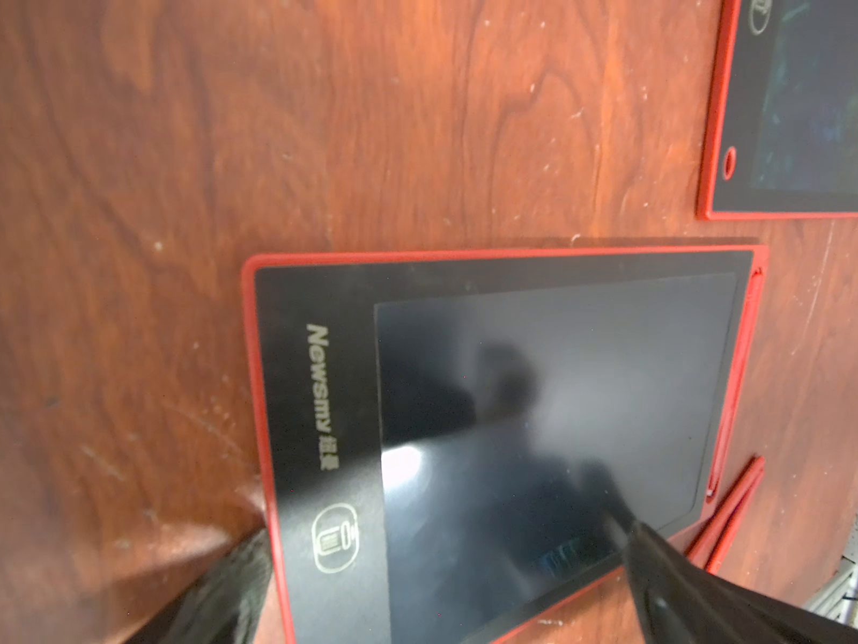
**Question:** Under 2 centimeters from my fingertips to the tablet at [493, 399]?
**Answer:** no

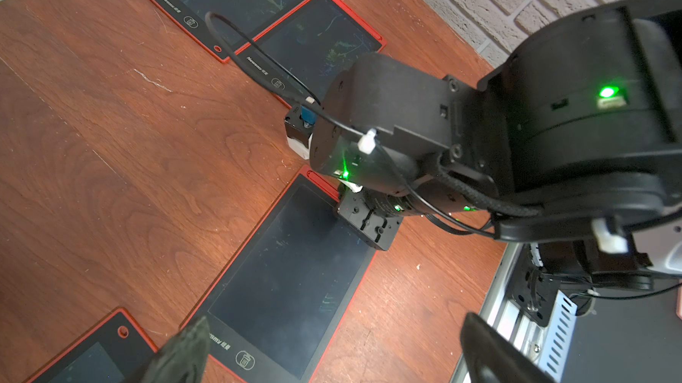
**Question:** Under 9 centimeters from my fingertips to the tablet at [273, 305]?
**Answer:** no

